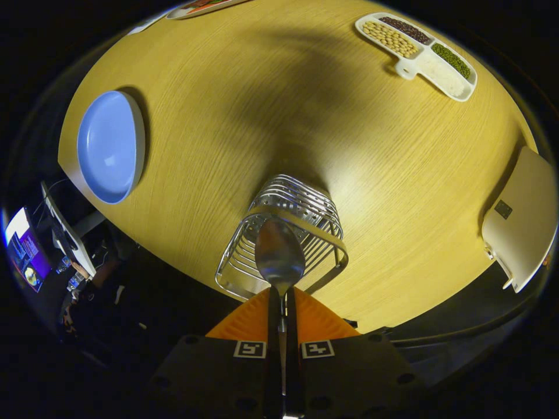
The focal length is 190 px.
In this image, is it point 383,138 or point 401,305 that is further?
point 401,305

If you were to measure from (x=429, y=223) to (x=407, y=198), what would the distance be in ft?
0.18

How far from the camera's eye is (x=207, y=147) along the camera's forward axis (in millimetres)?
192

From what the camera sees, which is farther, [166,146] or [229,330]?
[166,146]

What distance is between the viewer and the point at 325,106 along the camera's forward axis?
0.488ft

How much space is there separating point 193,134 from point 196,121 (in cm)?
1.7

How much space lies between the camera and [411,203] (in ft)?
0.56

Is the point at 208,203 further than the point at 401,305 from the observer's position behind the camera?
No

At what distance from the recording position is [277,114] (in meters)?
0.16

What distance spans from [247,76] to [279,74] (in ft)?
0.11

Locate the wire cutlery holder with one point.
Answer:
[286,200]

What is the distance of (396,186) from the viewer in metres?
0.17

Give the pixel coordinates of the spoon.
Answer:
(279, 256)

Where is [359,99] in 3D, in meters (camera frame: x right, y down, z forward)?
(0.073, -0.118, 0.138)

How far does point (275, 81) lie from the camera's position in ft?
0.48

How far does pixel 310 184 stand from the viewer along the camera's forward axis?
0.607 feet

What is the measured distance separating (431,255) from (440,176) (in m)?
0.13

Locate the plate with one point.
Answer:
(108,145)

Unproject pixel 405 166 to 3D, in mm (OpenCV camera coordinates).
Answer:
(125, -51, 156)

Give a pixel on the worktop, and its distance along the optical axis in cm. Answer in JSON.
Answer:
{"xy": [372, 163], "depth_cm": 16.4}

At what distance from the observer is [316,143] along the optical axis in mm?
168
